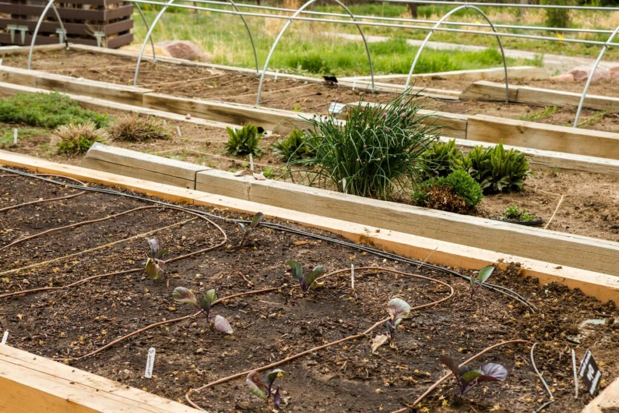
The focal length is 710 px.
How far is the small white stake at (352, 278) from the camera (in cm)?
305.5
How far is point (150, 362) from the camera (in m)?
2.33
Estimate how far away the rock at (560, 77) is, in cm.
989.1
